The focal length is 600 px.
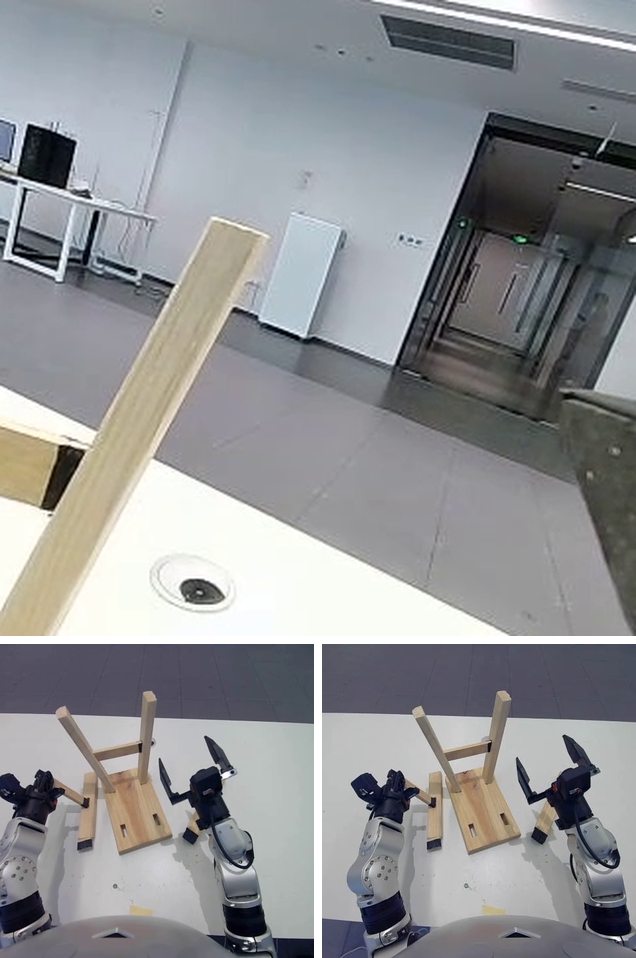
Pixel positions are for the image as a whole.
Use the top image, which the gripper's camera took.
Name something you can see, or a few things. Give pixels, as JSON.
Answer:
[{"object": "cable grommet", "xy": [192, 588]}]

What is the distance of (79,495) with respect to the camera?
0.532ft

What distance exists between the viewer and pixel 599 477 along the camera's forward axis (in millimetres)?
87

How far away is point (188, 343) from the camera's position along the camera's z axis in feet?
0.539

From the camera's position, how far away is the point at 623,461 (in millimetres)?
81

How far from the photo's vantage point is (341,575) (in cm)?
43.9

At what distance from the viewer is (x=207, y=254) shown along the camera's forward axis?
16.4 cm

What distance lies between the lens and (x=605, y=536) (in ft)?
0.281

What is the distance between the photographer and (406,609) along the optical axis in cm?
42.8
